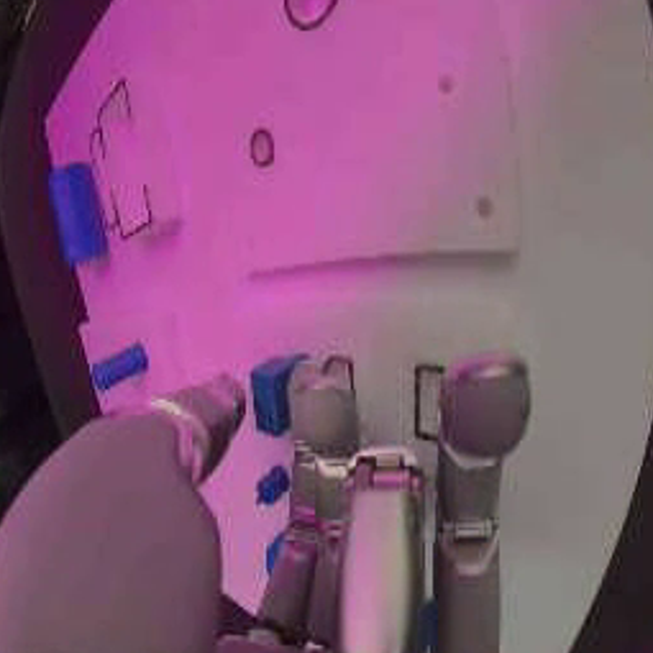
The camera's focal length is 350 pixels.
Looking at this photo, what's the depth of the board at x=464, y=111? Reply in plain English.
The board at x=464, y=111 lies at roughly 0.099 metres from the camera.

Give me the range from the camera to point x=323, y=354. Reply in plain English.
Looking through the camera, point x=323, y=354 is about 0.146 metres away.

whats closer to the camera point x=385, y=359 or point x=285, y=352
Reply in plain English.
Comparing point x=385, y=359 and point x=285, y=352, the smaller distance from the camera belongs to point x=385, y=359.

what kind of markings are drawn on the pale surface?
it has dark outlines of shapes, like circles and rectangles.

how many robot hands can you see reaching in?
there's one robot hand.

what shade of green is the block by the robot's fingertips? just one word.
blue

What is the Euclidean distance between the board at x=464, y=111 and point x=446, y=101? Reply in plain English.
The distance from the board at x=464, y=111 to point x=446, y=101 is 0.006 metres.

